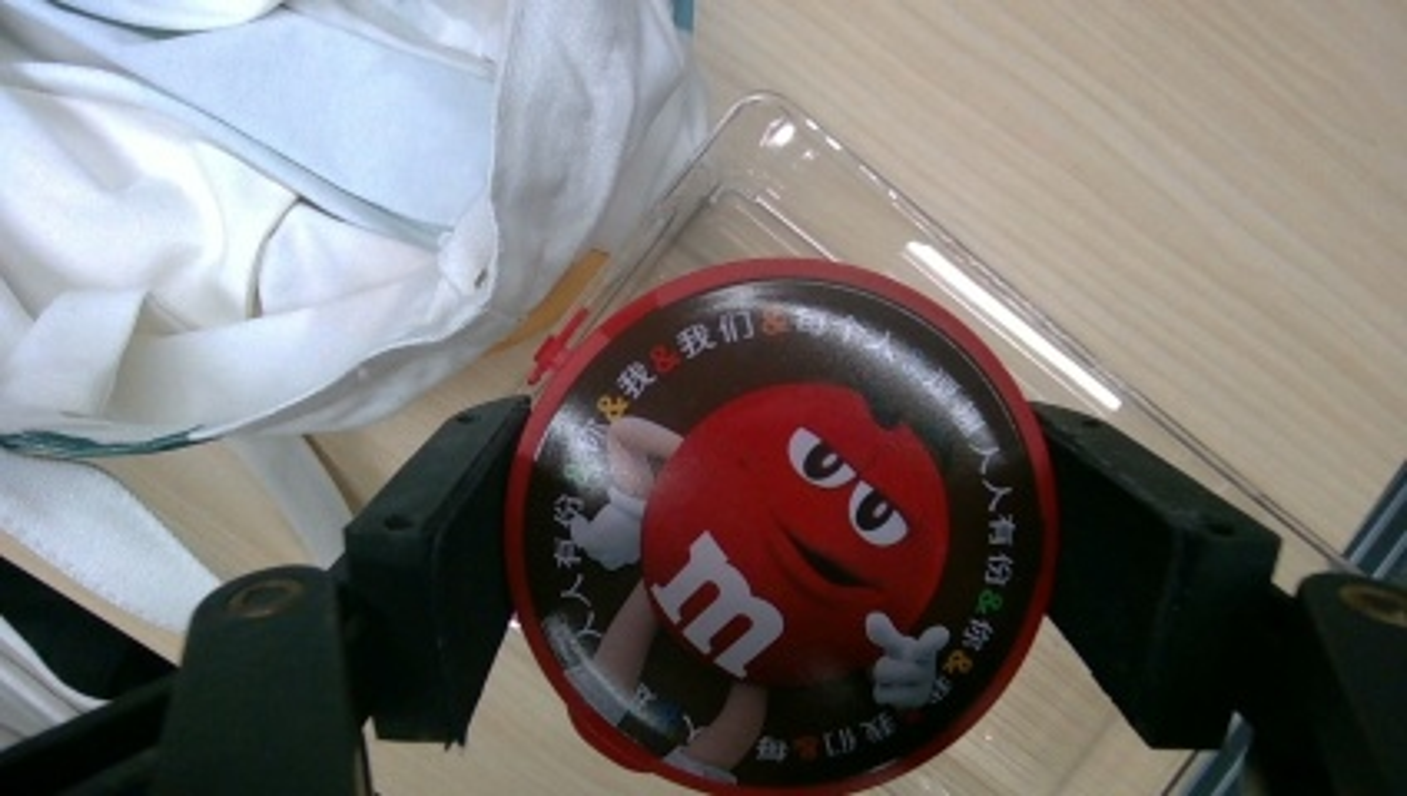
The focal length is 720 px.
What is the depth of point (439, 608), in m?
0.063
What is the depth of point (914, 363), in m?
0.069
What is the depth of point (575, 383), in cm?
7.0
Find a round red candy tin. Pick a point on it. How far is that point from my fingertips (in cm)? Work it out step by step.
Where the fingertips would meet: at (758, 452), depth ≈ 11.2 cm
Round red candy tin: at (781, 532), depth ≈ 6.9 cm
Forward = object depth - fingertip depth = 6.9 - 11.2 = -4.3 cm
Right of the fingertips ≈ -0.1 cm
Down from the fingertips ≈ 0.4 cm
Straight-line distance = √(forward² + right² + down²) = √((-4.3)² + (-0.1)² + 0.4²) = 4.3 cm
